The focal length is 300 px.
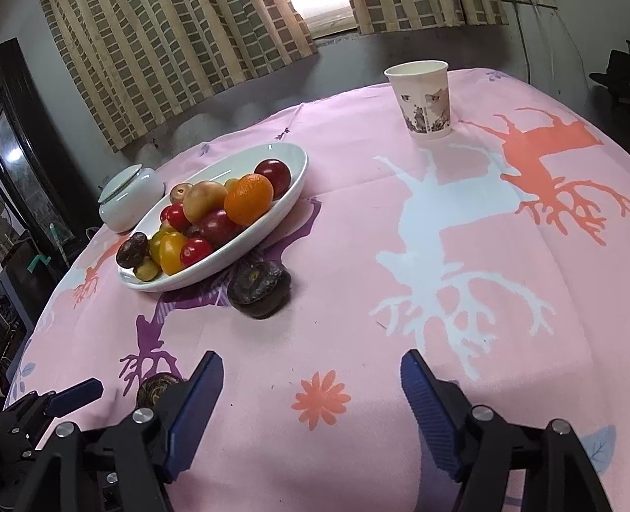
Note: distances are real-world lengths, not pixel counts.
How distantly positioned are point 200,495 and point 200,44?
42.79 inches

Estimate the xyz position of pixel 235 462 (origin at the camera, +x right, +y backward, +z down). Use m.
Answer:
(-0.045, -0.132, 0.114)

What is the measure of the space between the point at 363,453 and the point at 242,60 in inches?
37.72

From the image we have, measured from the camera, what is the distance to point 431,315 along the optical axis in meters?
0.157

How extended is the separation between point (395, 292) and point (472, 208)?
94 millimetres

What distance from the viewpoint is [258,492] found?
11.6 centimetres

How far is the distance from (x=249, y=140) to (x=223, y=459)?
0.505 metres

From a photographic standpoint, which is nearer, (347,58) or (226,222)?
(226,222)

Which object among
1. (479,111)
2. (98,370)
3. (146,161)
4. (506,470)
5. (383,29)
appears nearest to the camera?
(506,470)

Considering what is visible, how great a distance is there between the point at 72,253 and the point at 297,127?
1546 millimetres

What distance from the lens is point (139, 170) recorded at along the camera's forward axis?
18.21 inches

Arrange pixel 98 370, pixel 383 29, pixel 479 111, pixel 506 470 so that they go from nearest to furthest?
pixel 506 470
pixel 98 370
pixel 479 111
pixel 383 29

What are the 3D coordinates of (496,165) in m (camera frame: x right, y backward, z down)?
(0.162, -0.222, -0.084)

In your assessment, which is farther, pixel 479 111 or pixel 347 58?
pixel 347 58

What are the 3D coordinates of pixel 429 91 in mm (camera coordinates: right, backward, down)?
(117, -257, -173)

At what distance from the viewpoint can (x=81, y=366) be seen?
24.2 cm

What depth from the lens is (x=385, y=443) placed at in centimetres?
11.7

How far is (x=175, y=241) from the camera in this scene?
250 millimetres

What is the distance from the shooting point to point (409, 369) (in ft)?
0.357

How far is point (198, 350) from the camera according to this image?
0.658ft

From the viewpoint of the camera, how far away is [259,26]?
0.682 m

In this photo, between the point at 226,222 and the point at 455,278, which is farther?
the point at 226,222

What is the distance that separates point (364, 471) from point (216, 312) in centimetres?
16.2
